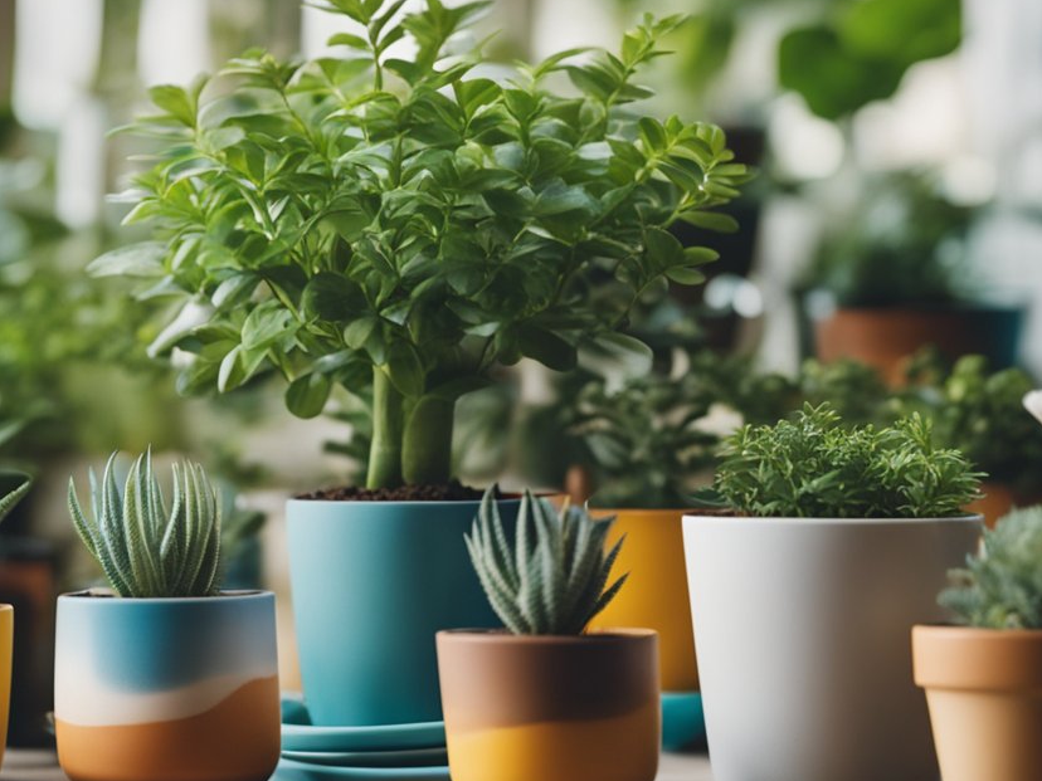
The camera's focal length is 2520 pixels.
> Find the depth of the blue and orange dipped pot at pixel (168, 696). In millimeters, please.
1056
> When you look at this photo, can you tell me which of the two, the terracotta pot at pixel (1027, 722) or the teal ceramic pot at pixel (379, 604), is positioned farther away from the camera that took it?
teal ceramic pot
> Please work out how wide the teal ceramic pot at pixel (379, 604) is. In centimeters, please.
10.3
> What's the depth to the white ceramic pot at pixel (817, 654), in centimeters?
104.1
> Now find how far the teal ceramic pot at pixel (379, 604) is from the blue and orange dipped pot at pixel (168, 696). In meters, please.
0.118
